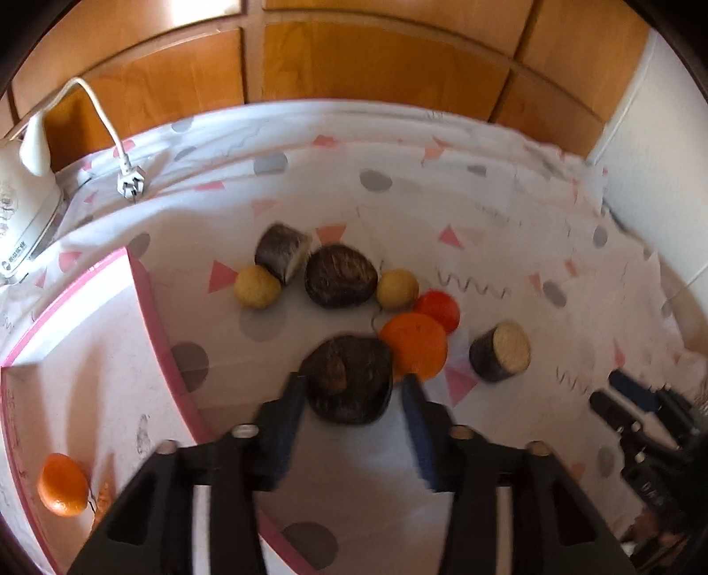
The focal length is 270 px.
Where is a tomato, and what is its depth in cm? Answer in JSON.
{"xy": [436, 304], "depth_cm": 15.8}
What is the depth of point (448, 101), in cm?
30.7
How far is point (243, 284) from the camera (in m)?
0.146
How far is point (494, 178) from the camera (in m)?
0.271
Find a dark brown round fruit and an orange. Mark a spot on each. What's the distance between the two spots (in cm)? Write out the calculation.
Dark brown round fruit: at (340, 278), depth ≈ 15.7 cm
Orange: at (416, 340), depth ≈ 13.3 cm
Gap across the image ≈ 5.1 cm
Depth gap = 15.7 - 13.3 = 2.4 cm
Total distance = √(gap across the image² + depth gap²) = √(5.1² + 2.4²) = 5.6 cm
